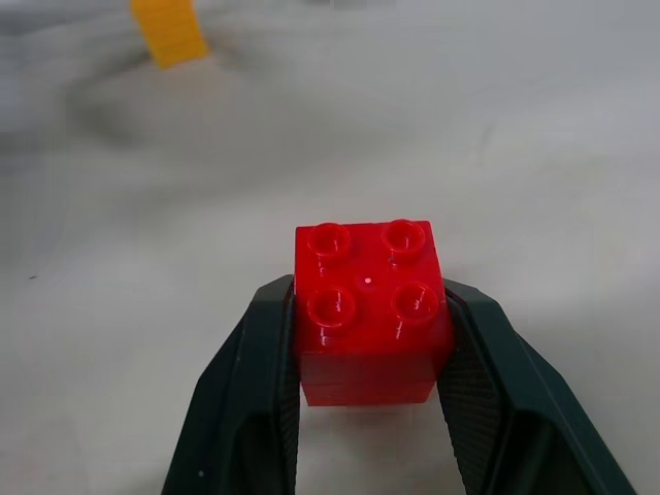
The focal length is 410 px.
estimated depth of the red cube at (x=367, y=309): 7.7 centimetres.
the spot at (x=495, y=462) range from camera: 6.3 centimetres.
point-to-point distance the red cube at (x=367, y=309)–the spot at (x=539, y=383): 3.0 centimetres.
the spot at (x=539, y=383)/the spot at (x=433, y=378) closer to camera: The spot at (x=539, y=383).
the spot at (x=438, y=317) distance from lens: 7.6 centimetres.
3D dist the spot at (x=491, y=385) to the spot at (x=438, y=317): 1.7 centimetres.
